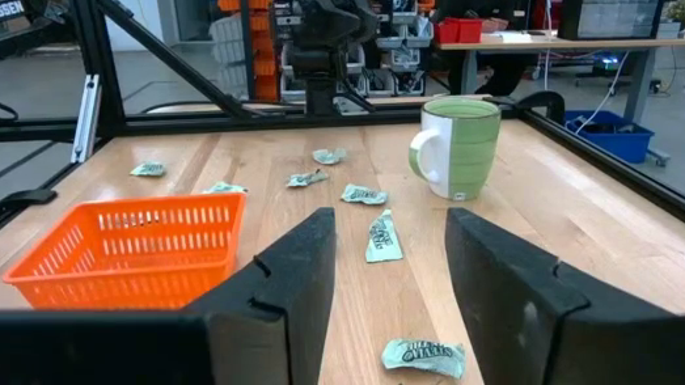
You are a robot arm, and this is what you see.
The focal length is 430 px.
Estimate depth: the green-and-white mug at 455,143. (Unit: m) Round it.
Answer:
Roughly 0.45 meters
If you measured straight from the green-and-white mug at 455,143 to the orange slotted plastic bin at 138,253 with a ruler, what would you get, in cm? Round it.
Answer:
Roughly 33 centimeters
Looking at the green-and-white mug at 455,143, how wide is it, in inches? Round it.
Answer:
Roughly 3 inches
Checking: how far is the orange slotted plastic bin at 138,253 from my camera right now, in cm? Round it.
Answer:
Roughly 39 centimeters
